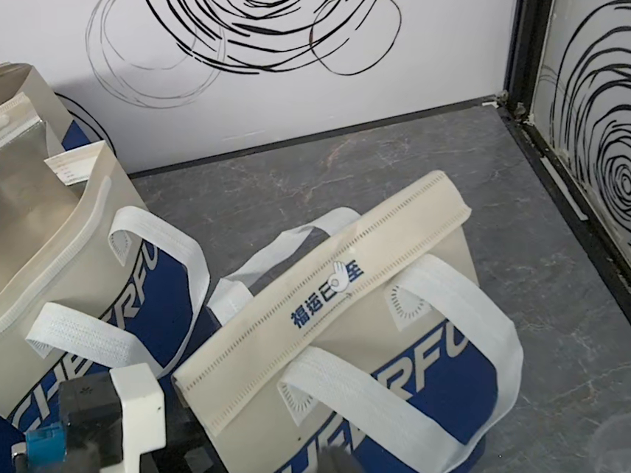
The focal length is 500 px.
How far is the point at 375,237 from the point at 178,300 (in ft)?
0.81

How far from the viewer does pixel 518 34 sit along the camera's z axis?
0.70m

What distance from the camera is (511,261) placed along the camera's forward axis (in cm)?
59.0

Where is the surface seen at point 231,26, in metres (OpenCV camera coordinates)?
(-0.119, -0.271, 0.656)

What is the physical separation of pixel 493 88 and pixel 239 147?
0.38m

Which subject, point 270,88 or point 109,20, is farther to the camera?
point 270,88

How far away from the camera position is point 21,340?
30.9cm

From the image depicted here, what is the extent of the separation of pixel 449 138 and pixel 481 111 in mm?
68

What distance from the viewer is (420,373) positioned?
31.3 cm

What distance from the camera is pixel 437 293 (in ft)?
1.00

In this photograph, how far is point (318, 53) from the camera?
2.313ft

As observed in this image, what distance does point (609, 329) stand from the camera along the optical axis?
1.761ft

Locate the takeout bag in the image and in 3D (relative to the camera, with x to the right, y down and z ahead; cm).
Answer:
(326, 284), at (0.3, 2.3, 28.2)

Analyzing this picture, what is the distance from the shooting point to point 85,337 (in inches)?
12.26

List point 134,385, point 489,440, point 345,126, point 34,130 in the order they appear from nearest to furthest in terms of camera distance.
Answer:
point 134,385 → point 34,130 → point 489,440 → point 345,126

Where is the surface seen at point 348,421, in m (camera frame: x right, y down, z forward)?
(0.014, 0.097, 0.301)

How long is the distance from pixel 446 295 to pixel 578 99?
1.543 ft

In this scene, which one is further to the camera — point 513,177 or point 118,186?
point 513,177
